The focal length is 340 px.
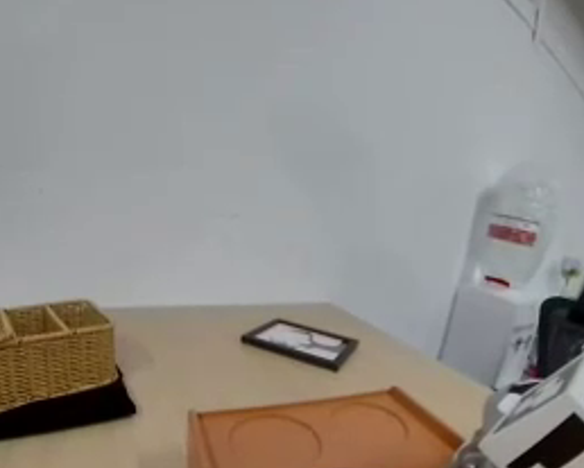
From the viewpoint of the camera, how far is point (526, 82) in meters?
1.427

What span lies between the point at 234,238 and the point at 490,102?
3.927ft

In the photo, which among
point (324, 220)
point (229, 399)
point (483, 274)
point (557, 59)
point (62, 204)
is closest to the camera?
point (229, 399)

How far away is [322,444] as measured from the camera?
262mm

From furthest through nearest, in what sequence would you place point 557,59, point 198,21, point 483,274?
point 557,59, point 483,274, point 198,21

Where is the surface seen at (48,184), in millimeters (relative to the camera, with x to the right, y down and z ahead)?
(-498, -121, 643)

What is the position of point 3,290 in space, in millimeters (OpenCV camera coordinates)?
(-614, 89, 606)

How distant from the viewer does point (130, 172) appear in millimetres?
722

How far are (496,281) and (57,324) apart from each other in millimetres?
1428

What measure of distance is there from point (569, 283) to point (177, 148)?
7.757 feet

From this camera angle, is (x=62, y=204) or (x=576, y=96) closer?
(x=62, y=204)

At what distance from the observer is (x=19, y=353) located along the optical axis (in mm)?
324

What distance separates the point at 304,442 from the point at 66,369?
319 mm

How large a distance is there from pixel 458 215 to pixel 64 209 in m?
1.287

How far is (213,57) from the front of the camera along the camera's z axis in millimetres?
777

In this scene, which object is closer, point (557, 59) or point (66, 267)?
point (66, 267)

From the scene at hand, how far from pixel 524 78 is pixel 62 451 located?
201.5 cm

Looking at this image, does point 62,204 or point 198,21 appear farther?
point 198,21

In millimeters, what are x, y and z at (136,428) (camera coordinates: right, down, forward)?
(-187, 219, 338)

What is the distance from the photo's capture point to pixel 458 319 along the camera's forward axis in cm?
131.3

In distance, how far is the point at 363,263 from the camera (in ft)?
3.507

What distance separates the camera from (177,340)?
0.604 meters

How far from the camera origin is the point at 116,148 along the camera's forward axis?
2.305 feet
